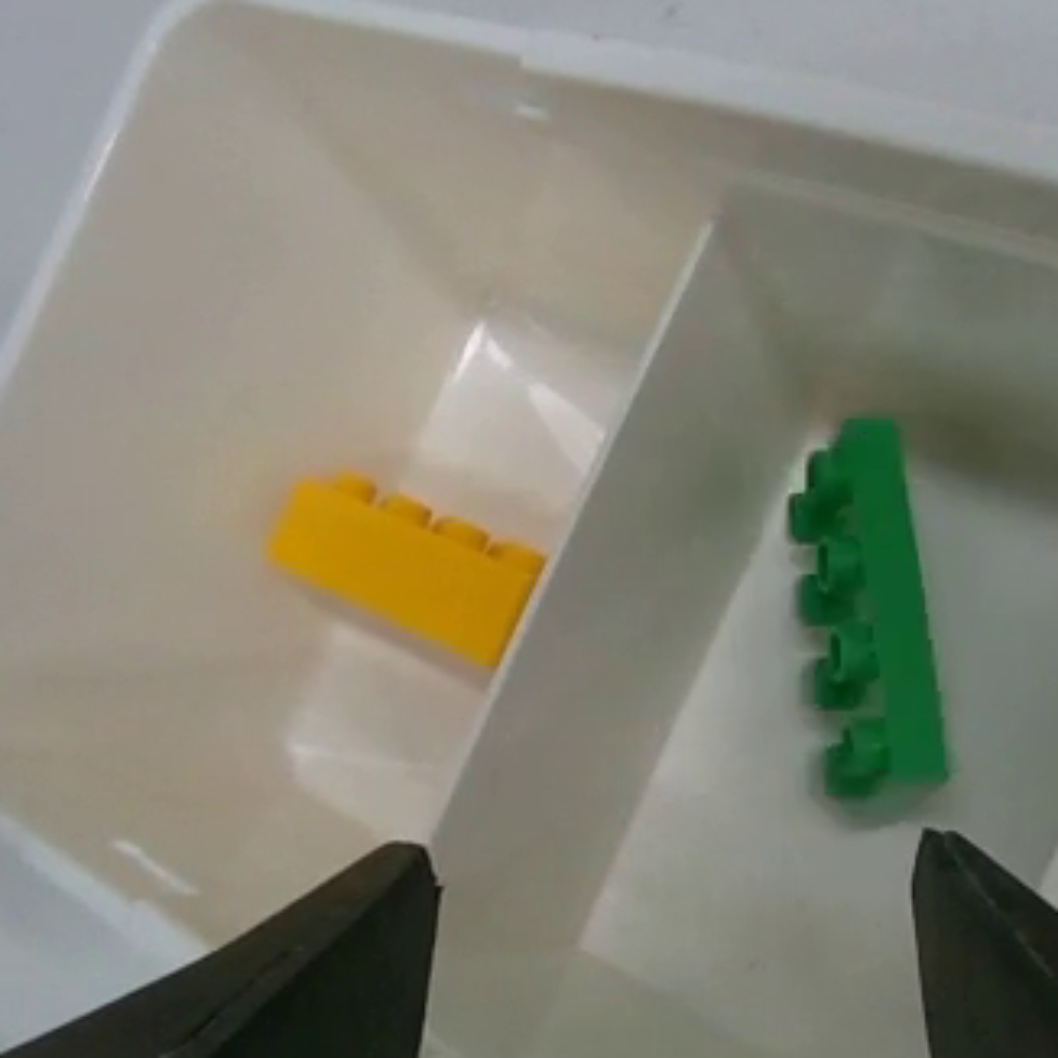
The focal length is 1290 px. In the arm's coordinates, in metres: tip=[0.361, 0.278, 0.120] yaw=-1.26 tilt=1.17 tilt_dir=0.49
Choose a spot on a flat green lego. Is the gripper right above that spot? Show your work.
Flat green lego: pixel (864, 611)
Spot straight below the gripper: (886, 926)
Offset right in the picture ≈ 0.005 m
Offset up in the picture ≈ 0.051 m
Picture right, in the arm's axes = (cos(yaw), sin(yaw)) = (cos(-1.26), sin(-1.26)) = (0.306, -0.952)
Picture up, in the arm's axes = (-sin(yaw), cos(yaw)) = (0.952, 0.306)
Move = offset right × picture right + offset up × picture up = 0.005 × (0.306, -0.952) + 0.051 × (0.952, 0.306) = (0.050, 0.011) m
Goal = tip + move = (0.361, 0.278) + (0.050, 0.011) = (0.411, 0.289) m
Length of the move = √(0.050² + 0.011²) = 0.051 m
Lined up (within 0.02 m)? 0.051 ≥ 0.02, so no
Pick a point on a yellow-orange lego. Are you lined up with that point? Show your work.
Yellow-orange lego: pixel (407, 563)
Spot straight below the gripper: (886, 926)
Offset right in the picture ≈ -0.082 m
Offset up in the picture ≈ 0.071 m
Picture right, in the arm's axes = (cos(yaw), sin(yaw)) = (cos(-1.26), sin(-1.26)) = (0.306, -0.952)
Picture up, in the arm's axes = (-sin(yaw), cos(yaw)) = (0.952, 0.306)
Move = offset right × picture right + offset up × picture up = -0.082 × (0.306, -0.952) + 0.071 × (0.952, 0.306) = (0.042, 0.100) m
Goal = tip + move = (0.361, 0.278) + (0.042, 0.100) = (0.403, 0.378) m
Length of the move = √(0.042² + 0.100²) = 0.108 m
Lined up (within 0.02 m)? 0.108 ≥ 0.02, so no
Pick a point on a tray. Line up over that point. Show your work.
Tray: pixel (63, 465)
Spot straight below the gripper: (886, 926)
Offset right in the picture ≈ -0.126 m
Offset up in the picture ≈ 0.081 m
Picture right, in the arm's axes = (cos(yaw), sin(yaw)) = (cos(-1.26), sin(-1.26)) = (0.306, -0.952)
Picture up, in the arm's axes = (-sin(yaw), cos(yaw)) = (0.952, 0.306)
Move = offset right × picture right + offset up × picture up = -0.126 × (0.306, -0.952) + 0.081 × (0.952, 0.306) = (0.039, 0.145) m
Goal = tip + move = (0.361, 0.278) + (0.039, 0.145) = (0.400, 0.423) m
Length of the move = √(0.039² + 0.145²) = 0.150 m
Already lined up (within 0.02 m)? 0.150 ≥ 0.02, so no
